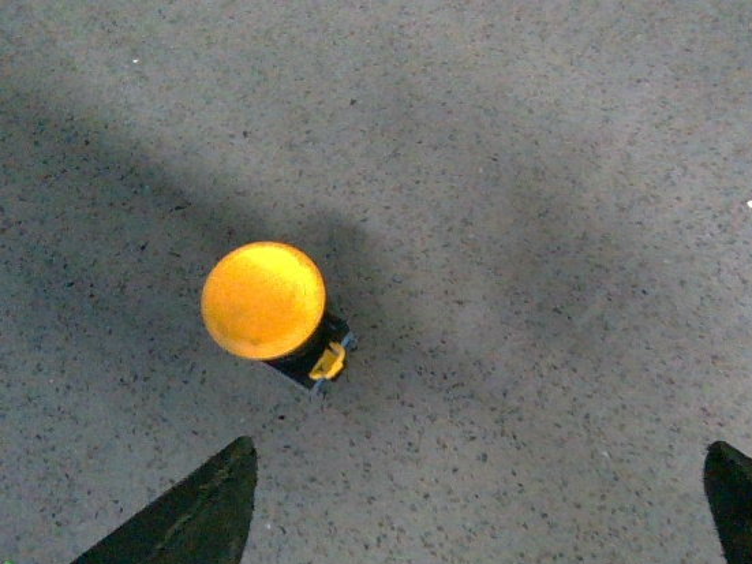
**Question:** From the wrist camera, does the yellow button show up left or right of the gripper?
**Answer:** The lateral correction needed for the yellow button is to the left.

